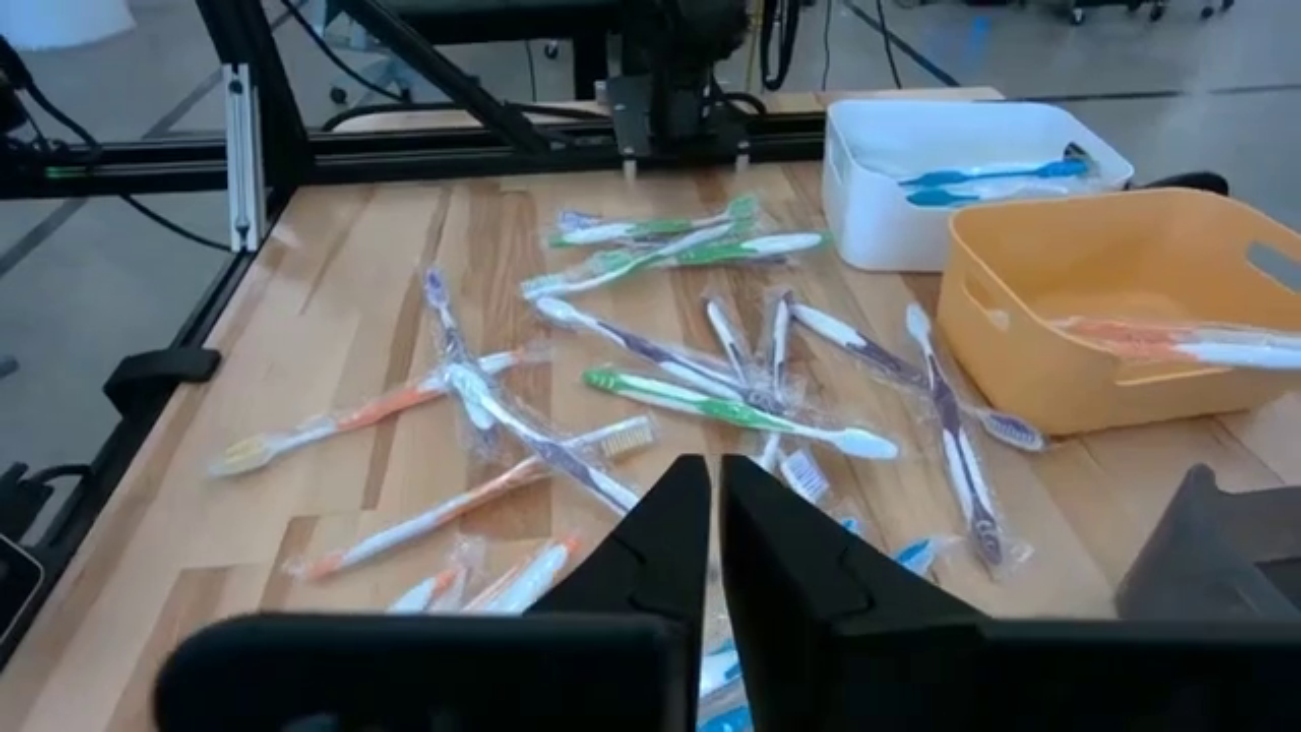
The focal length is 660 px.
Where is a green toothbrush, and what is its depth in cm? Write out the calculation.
Pixel: (657, 393)
Opposite edges: (585, 374), (896, 452)
Size in pixels = sqrt((896 - 585)^2 + (452 - 374)^2) = 321 px
True size: about 18.5 cm
Depth = focal length * true size / size in pixels = 660 * 18.5 / 321 = 38.0 cm
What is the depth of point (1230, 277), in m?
0.423
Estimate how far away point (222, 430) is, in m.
0.381
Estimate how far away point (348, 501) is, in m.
0.343
